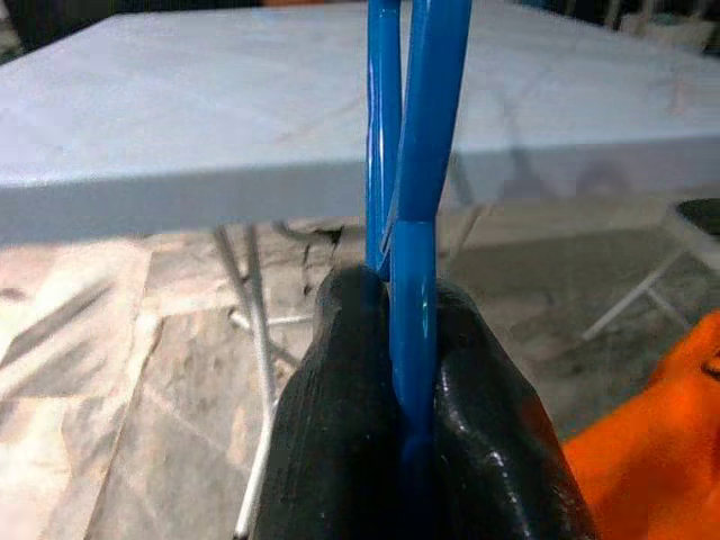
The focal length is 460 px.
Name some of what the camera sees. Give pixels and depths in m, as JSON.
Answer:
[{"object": "blue bars", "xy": [407, 169], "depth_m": 0.065}]

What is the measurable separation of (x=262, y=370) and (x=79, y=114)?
571 mm

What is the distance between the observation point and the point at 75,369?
3.610ft

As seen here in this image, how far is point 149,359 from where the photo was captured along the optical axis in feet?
3.68

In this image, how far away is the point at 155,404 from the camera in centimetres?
101.6

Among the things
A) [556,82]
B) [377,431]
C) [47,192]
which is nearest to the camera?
[377,431]

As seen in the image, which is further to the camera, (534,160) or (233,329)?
(233,329)

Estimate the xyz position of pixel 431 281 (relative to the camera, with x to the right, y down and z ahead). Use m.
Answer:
(0.010, 0.002, 0.065)

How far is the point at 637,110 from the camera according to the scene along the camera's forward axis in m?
0.33

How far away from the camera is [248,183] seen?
266 mm

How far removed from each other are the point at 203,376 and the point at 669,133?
1.03 m

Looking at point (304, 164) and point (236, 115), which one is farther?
point (236, 115)

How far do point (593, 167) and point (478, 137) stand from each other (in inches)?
3.22

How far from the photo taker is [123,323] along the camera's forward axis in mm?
1224

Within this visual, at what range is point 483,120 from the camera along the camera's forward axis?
31.2 centimetres

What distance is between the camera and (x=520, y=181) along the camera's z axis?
29.7 cm

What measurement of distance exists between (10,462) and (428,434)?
117.9cm

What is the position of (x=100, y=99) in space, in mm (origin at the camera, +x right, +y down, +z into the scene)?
(-211, -136, 362)
